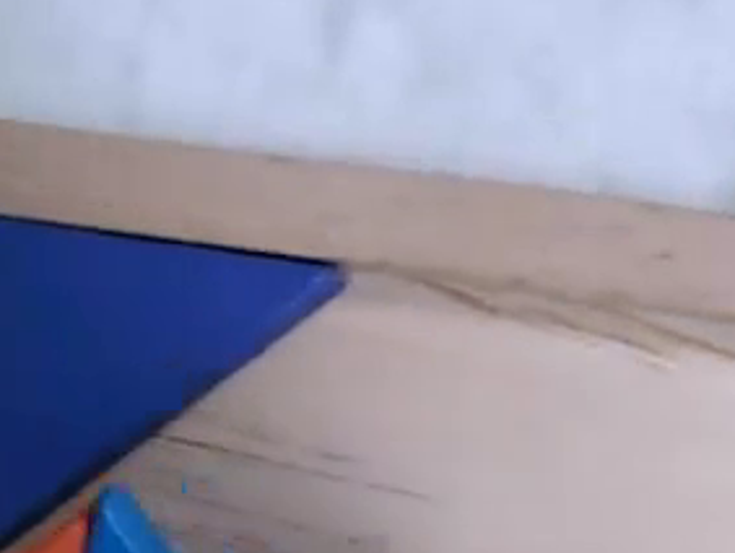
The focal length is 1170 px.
### Compute the depth of point [616, 375] in camera coordinates.
About 12.4 cm

### Tell me how far into the scene point [577, 305] sits, measured from the camera.
About 12.4 cm

### Quick sanity check: point [63, 133] more than 20 cm out from the camera?
No

### How far does point [437, 390] lie from the point of view of this shot?
About 12.6 cm

### Estimate how far from the lens point [227, 45] is.
About 12.7 cm

